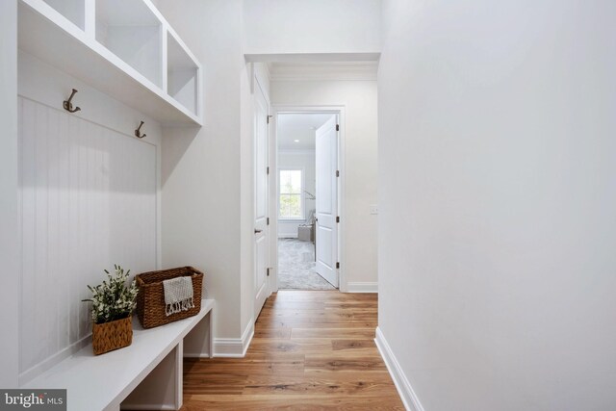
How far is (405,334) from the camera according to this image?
5.28 feet

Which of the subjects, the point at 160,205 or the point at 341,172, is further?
the point at 341,172

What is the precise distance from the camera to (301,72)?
11.3ft

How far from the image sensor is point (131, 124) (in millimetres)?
1672

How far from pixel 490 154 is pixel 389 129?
1149 mm

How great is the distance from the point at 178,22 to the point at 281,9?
2.43 feet

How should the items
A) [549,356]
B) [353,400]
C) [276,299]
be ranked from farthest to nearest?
[276,299] > [353,400] > [549,356]

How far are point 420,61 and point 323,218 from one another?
283 centimetres

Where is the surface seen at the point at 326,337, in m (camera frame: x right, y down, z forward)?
(0.15, 1.07, 2.34)

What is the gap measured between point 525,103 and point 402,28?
1198mm

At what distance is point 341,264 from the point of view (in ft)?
11.6

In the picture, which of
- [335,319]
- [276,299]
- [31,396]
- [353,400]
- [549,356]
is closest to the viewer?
[549,356]

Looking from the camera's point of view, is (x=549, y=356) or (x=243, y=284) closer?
(x=549, y=356)

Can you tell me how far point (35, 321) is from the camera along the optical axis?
1108 millimetres

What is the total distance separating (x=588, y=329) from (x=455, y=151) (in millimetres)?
664

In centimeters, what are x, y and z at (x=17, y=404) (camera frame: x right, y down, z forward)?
(-86, 59, 85)

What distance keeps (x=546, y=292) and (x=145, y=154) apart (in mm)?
2052

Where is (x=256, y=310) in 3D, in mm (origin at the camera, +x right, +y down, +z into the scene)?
(-476, 969, 2658)

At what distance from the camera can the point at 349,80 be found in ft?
11.5

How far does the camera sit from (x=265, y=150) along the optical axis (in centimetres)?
316

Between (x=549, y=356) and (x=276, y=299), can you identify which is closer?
(x=549, y=356)

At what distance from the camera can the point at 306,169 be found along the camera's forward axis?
352 inches

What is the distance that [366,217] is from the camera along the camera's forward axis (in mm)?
3537
